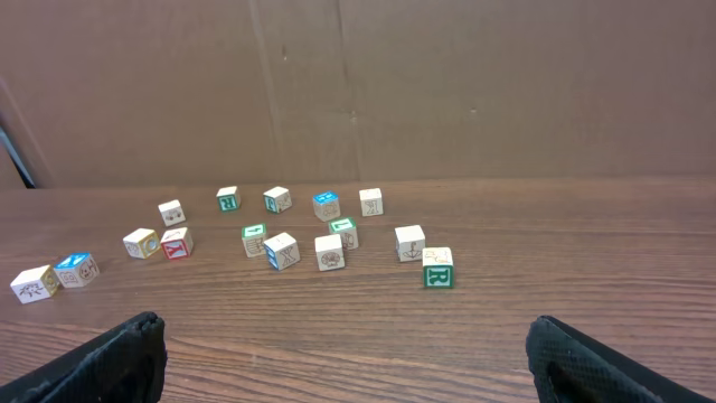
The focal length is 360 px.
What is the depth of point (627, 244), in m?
0.40
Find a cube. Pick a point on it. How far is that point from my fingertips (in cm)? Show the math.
Where the fingertips would meet: pixel (354, 333), depth ≈ 9.5 cm
Cube: pixel (36, 283), depth ≈ 43.2 cm
Forward = object depth - fingertip depth = 43.2 - 9.5 = 33.7 cm
Right of the fingertips ≈ -38.2 cm
Down from the fingertips ≈ 6.6 cm
Distance = sqrt(forward^2 + right^2 + down^2) = sqrt(33.7^2 + (-38.2)^2 + 6.6^2) = 51.4 cm
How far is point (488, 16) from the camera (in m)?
0.49
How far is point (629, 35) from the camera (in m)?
0.46
